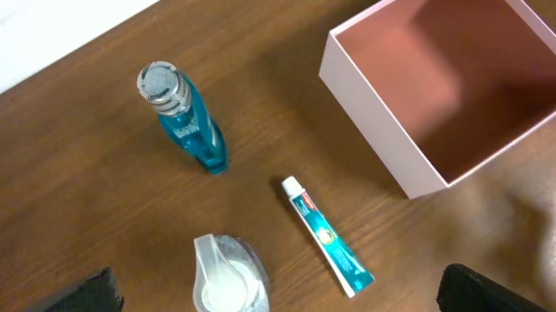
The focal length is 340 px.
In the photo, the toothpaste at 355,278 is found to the right of the gripper.
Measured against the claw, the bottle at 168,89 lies left.
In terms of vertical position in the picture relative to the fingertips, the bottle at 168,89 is further up.
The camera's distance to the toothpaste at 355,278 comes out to 370 millimeters.
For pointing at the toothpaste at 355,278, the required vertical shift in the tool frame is down.
